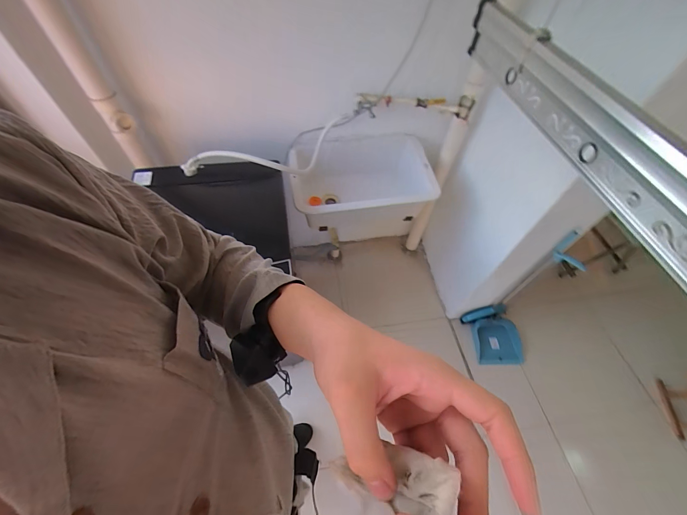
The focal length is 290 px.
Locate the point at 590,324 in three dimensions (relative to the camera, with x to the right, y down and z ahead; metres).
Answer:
(1.538, 0.412, 1.809)

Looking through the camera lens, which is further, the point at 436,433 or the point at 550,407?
the point at 550,407

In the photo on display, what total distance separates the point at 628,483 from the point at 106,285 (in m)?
2.103

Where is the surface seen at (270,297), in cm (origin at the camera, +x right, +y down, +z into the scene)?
(-7.0, 3.8, 28.1)

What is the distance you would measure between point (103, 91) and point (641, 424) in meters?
2.598

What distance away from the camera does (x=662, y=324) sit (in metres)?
1.625

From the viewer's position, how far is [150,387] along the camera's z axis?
7.38 inches

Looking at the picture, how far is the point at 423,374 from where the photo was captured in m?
0.190

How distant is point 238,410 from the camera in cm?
30.1

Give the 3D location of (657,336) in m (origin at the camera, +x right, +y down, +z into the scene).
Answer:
(1.767, 0.441, 1.638)

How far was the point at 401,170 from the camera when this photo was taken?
4.493ft

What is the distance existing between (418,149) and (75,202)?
1285 millimetres

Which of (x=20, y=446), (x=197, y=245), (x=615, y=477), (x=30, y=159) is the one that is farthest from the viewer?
(x=615, y=477)

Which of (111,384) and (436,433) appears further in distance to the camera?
(436,433)

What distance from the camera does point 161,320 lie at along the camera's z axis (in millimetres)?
226

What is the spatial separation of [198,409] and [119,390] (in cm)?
7.6

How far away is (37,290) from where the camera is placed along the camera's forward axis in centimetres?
16.3

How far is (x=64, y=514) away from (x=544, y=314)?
6.860ft

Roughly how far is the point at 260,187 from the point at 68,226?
0.874 m

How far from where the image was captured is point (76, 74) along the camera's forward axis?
840 mm

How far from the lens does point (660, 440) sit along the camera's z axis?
1.366 m

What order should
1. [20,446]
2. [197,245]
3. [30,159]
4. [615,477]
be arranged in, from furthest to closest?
[615,477] > [197,245] > [30,159] > [20,446]

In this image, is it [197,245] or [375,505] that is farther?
[197,245]
